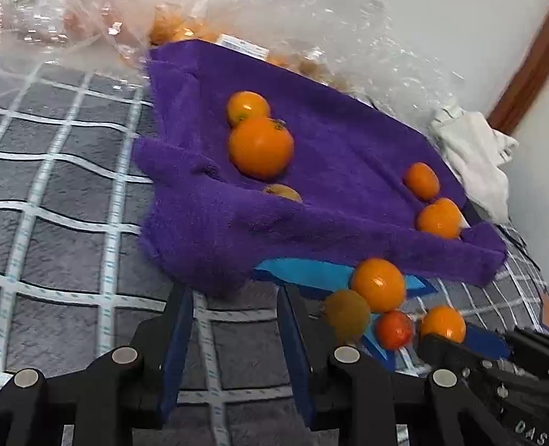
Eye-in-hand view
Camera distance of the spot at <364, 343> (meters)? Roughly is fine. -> The depth is 0.17 meters.
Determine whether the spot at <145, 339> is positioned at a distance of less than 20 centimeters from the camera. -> Yes
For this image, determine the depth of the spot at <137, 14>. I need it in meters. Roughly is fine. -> 0.25 meters, roughly.
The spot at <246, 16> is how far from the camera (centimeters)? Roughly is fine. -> I'd say 35 centimeters.
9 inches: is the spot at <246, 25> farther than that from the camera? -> Yes
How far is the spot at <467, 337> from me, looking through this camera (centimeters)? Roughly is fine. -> I'd estimate 19 centimeters.
